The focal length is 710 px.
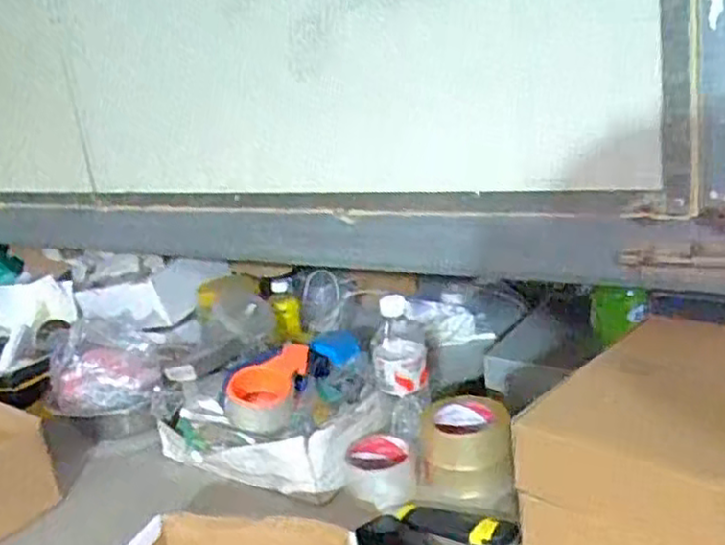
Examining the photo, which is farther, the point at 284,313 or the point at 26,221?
the point at 26,221

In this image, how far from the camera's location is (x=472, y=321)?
1.39 metres

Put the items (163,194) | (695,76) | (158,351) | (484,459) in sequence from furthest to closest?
(158,351)
(163,194)
(484,459)
(695,76)

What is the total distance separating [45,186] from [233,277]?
39.2 centimetres

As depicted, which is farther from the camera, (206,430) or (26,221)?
(26,221)

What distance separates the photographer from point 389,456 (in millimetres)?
943

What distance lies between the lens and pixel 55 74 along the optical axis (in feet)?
3.57

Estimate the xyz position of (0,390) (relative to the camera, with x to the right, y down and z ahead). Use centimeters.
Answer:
(-59.2, 19.2, 116.6)

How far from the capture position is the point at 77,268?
1.56 metres

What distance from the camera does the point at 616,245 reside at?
78.1 cm

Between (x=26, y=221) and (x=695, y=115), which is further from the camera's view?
(x=26, y=221)

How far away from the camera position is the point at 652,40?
0.69 metres

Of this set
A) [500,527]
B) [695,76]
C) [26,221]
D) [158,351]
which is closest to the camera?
[695,76]

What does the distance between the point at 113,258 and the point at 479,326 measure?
78.5cm

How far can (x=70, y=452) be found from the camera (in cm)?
110.1

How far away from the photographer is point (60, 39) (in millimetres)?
1027

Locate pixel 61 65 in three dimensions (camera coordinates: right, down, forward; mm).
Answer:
(-450, -309, 1066)

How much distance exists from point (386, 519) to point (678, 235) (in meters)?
0.47

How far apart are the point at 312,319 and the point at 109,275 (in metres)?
0.47

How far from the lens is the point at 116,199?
1.26 m

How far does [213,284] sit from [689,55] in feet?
2.94

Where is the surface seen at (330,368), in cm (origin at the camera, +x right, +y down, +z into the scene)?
(-4.7, 14.1, 104.5)

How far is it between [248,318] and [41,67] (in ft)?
1.68
